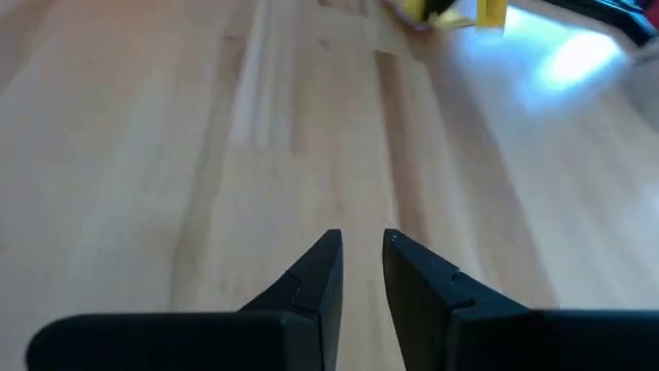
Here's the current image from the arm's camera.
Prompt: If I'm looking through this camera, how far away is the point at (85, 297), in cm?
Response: 11.1 centimeters

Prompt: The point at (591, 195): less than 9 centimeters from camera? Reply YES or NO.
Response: NO

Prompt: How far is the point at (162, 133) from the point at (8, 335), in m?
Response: 0.090 meters

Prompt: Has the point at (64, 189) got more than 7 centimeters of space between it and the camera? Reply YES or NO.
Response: YES

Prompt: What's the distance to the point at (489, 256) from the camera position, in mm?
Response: 174 millimeters

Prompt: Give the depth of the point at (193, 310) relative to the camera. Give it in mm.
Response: 119 millimeters

